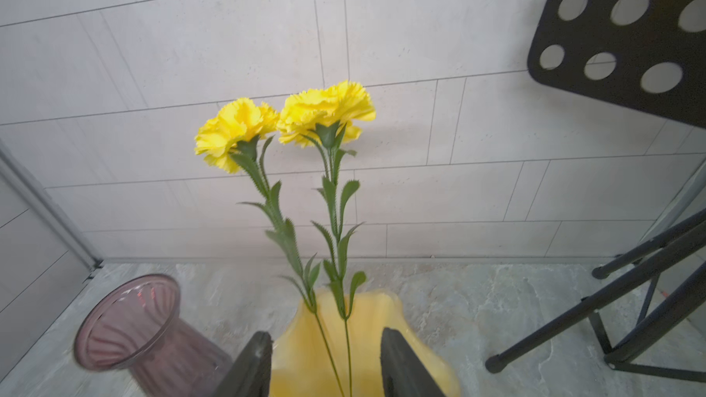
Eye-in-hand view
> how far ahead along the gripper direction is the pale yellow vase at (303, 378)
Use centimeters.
About 7.0cm
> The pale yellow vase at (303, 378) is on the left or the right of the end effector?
Left
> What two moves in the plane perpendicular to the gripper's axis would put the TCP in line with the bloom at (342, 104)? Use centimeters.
Right 0.9cm; up 5.4cm
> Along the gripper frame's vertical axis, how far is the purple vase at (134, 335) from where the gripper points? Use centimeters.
Down 18.2cm
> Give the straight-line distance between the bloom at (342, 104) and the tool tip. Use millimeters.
About 134mm
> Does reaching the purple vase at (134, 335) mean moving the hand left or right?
Left
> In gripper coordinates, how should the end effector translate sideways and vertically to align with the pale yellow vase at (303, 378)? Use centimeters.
Left 2.2cm; down 15.0cm
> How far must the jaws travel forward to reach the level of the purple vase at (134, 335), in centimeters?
About 12.9cm
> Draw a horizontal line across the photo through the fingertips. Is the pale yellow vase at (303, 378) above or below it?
Below
